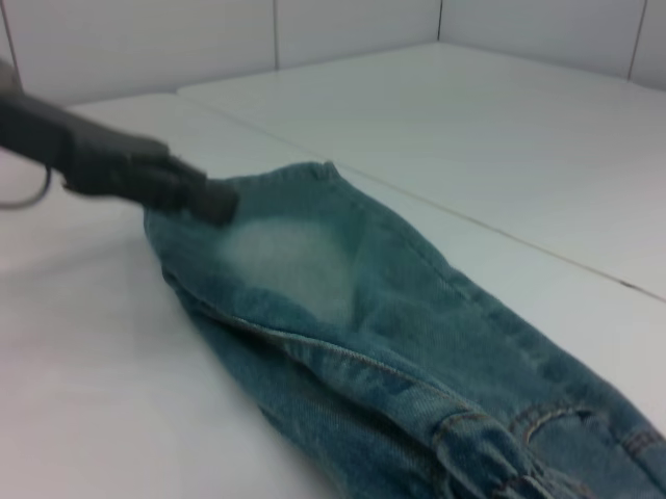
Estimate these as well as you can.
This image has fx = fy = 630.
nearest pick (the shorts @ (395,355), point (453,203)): the shorts @ (395,355)
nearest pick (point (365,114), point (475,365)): point (475,365)
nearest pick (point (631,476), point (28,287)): point (631,476)
